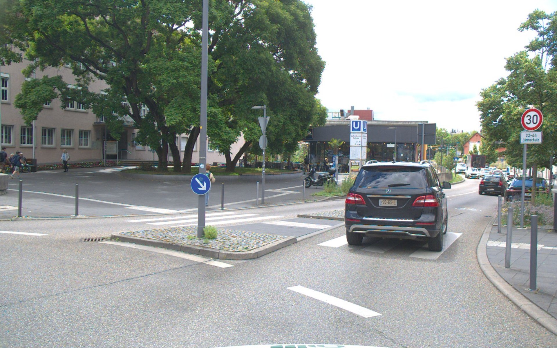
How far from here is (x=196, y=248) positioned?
28.8 feet

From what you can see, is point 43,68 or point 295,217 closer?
point 295,217

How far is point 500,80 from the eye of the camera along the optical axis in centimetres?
1605

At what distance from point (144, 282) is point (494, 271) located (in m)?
5.24

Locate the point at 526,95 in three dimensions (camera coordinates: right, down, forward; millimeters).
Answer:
(7494, -2217, 14446)

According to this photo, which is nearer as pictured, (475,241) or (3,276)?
(3,276)

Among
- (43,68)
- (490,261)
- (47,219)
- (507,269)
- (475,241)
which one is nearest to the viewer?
(507,269)

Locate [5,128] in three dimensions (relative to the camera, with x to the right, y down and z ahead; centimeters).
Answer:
(-2173, -319, 3667)

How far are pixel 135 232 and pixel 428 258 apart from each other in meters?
6.20

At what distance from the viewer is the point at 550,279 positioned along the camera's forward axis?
6.76 m

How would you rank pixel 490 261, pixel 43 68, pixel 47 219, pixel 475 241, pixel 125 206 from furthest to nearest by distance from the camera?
pixel 43 68 > pixel 125 206 > pixel 47 219 > pixel 475 241 > pixel 490 261

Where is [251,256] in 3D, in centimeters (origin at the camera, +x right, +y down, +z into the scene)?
(-54, 140, 805)

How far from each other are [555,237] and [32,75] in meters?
33.1

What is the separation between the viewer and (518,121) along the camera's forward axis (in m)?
13.2

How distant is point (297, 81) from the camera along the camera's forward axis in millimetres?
33540

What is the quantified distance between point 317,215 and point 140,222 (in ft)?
18.1

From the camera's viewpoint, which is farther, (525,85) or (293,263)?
(525,85)

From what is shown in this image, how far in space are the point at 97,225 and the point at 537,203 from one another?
45.6 feet

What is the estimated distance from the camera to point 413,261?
824 cm

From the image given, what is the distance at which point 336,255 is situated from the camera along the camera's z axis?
8.80m

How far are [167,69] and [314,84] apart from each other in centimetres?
1192

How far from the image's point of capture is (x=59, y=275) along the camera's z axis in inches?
266

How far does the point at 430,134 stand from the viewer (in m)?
42.4
